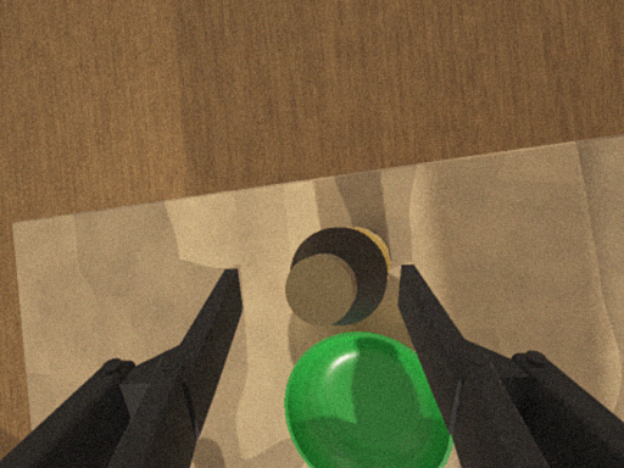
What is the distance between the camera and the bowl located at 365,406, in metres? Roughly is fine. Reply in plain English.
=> The bowl located at 365,406 sits about 0.27 m away.
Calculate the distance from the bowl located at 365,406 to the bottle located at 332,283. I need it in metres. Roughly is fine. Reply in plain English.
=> I get 0.18 m.
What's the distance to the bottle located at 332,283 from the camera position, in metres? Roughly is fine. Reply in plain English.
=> Roughly 0.14 m.
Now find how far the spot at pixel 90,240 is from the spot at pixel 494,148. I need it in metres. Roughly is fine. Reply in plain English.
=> Just about 1.02 m.
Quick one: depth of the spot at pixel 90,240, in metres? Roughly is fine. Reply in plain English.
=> The camera is 0.35 m from the spot at pixel 90,240.
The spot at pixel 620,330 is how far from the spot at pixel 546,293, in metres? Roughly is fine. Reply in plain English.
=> Close to 0.05 m.
